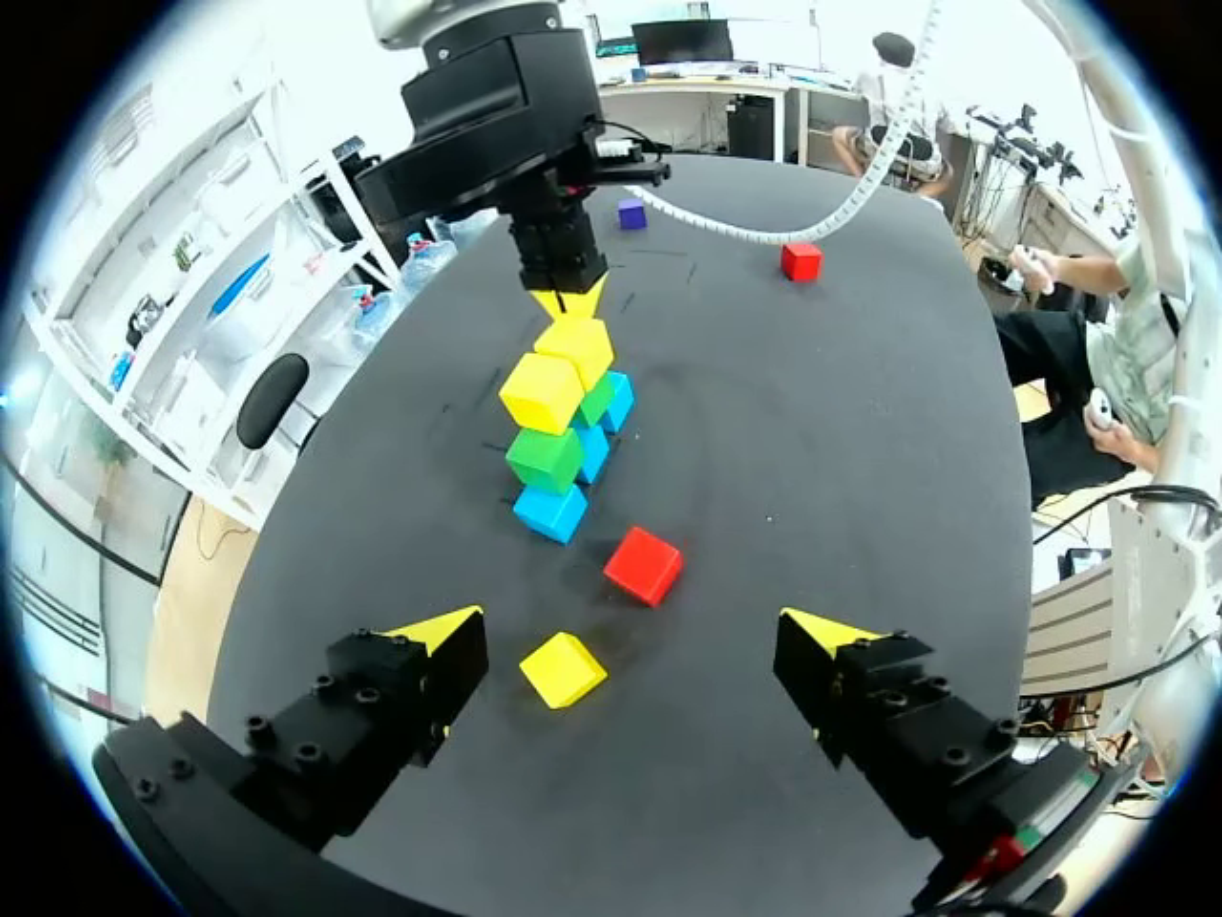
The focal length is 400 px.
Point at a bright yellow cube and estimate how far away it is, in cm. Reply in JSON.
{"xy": [575, 339], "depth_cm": 20.9}
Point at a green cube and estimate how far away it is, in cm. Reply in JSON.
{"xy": [545, 459], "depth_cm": 21.1}
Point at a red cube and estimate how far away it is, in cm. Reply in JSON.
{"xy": [646, 564], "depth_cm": 20.7}
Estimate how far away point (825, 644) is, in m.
0.076
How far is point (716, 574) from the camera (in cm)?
22.4
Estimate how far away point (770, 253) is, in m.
0.365
